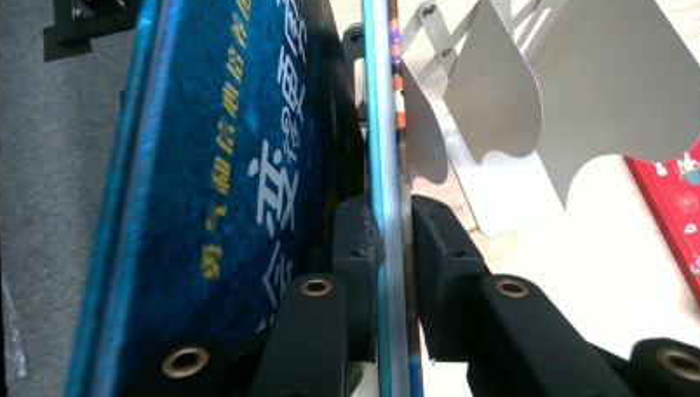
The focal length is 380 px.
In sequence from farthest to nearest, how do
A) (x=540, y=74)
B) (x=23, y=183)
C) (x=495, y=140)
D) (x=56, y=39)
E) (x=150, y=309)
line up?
1. (x=56, y=39)
2. (x=23, y=183)
3. (x=540, y=74)
4. (x=495, y=140)
5. (x=150, y=309)

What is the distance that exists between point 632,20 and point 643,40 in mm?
14

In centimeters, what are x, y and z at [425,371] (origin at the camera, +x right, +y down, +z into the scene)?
(6.5, 14.8, 31.9)

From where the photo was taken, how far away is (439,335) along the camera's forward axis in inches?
3.17

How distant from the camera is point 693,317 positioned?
1.063 ft

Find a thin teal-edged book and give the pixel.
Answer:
[389, 98]

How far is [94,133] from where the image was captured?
1.10 metres

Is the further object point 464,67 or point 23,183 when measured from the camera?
point 23,183

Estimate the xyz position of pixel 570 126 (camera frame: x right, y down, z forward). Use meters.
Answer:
(0.185, -0.060, 0.312)

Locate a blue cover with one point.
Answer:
(230, 157)

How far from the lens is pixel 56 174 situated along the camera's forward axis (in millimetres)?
1069

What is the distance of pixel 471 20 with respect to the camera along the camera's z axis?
262 mm

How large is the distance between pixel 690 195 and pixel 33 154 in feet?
4.72

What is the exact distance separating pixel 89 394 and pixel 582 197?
0.40 meters

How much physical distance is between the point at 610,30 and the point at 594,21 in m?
0.01

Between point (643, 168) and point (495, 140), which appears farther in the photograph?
point (643, 168)

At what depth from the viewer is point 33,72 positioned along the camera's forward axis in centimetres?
117.0

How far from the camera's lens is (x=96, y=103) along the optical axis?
1.13 meters

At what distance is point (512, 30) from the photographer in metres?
0.29
